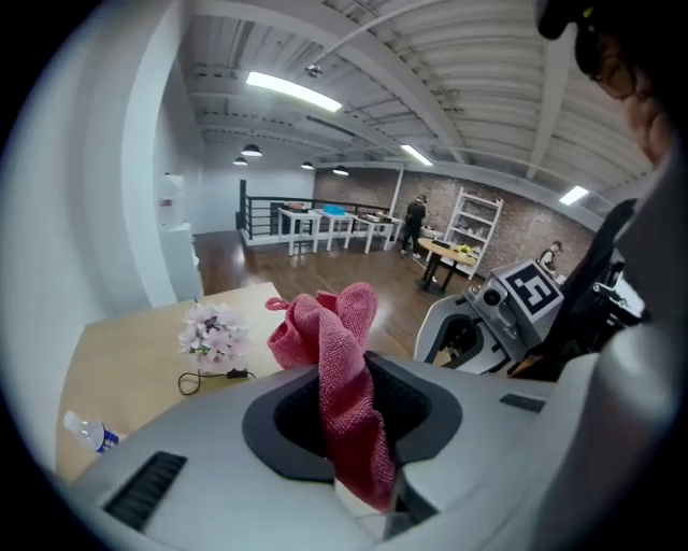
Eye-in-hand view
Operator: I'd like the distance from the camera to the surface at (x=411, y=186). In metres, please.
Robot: 4.25 m.
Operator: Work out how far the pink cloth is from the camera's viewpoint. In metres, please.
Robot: 0.08 m.
